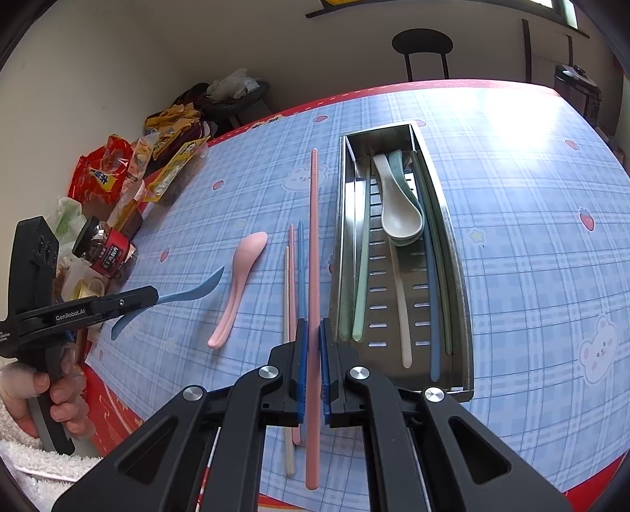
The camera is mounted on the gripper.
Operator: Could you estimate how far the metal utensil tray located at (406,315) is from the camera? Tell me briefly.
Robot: Somewhere near 0.183 m.
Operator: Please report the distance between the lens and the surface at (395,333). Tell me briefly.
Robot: Maybe 0.181 m.
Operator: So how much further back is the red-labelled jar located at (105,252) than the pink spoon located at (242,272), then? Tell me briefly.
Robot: My estimate is 0.086 m.
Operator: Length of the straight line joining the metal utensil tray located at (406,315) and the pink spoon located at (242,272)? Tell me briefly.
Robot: It comes to 0.177 m.
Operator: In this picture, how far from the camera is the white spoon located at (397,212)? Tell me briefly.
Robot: Estimated at 0.217 m.
